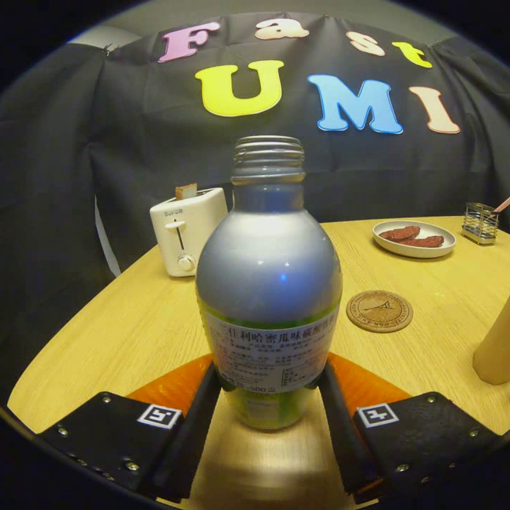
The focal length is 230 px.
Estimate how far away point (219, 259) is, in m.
0.08
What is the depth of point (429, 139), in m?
0.62
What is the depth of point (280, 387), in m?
0.10
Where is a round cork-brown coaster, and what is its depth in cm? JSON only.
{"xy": [379, 310], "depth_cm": 27.4}
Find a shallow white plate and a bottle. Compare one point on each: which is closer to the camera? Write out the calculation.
Shallow white plate: at (404, 250), depth ~ 39.9 cm
Bottle: at (268, 278), depth ~ 7.7 cm
Comparison: 7.7 < 39.9
Closer: bottle
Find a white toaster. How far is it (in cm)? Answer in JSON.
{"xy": [187, 218], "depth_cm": 38.3}
